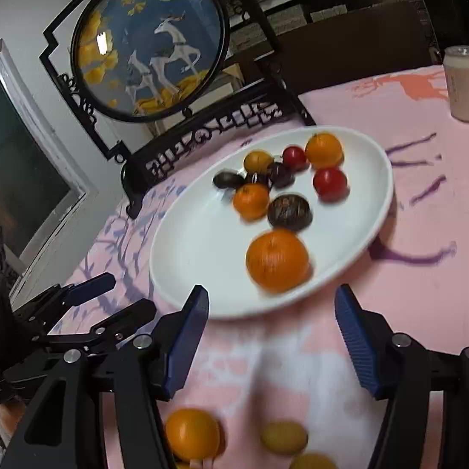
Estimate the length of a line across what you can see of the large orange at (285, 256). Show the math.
Real size ~ 4.4 cm
Edges: (250, 274), (305, 247)
Apparent size = sqrt((305 - 250)**2 + (274 - 247)**2) = 61 px
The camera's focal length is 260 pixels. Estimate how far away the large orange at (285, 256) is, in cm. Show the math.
Depth = focal length * real size / apparent size = 260 * 4.4 / 61 = 18.8 cm
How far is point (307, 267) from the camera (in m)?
0.19
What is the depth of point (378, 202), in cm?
19.0
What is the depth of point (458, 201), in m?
0.18
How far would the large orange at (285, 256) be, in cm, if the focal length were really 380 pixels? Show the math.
Depth = focal length * real size / apparent size = 380 * 4.4 / 61 = 27.4 cm
